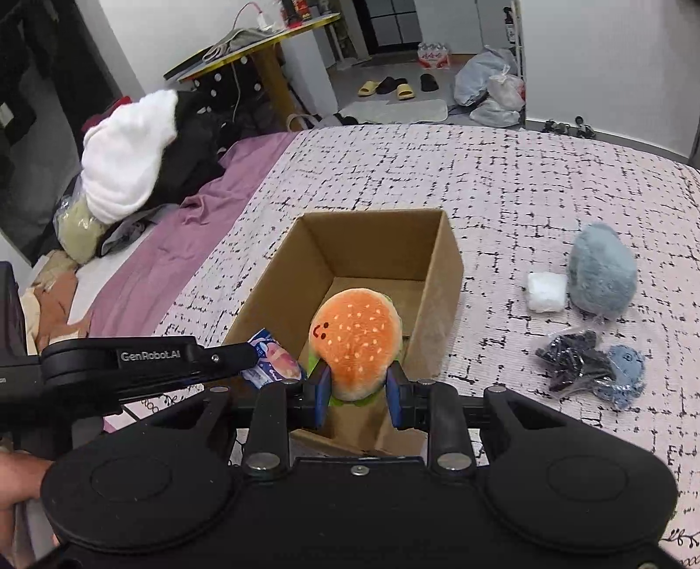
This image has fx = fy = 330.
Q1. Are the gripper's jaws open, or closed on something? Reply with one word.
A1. Closed

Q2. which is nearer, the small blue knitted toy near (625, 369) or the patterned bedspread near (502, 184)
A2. The small blue knitted toy.

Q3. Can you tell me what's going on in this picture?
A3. A black gripper holds a smiling plush burger over an open cardboard box on a patterned bedspread, with a few small items to the right and a cluttered room behind.

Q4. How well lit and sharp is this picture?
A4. Well lit and fairly clear

